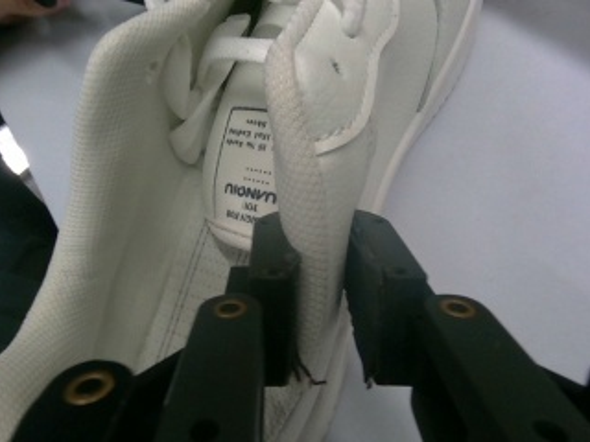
closer one? the surface at 500,34 / the surface at 581,295
Should be the surface at 581,295.

I need the actual distance from the padded collar wall @ 310,185 to the surface at 377,299, not the on-screen one. No need to be exact.
Estimated: 28 mm.

how about the surface at 463,142, is it farther than 100 mm from the camera
yes

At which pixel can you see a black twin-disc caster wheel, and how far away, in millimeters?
I don't see a black twin-disc caster wheel.

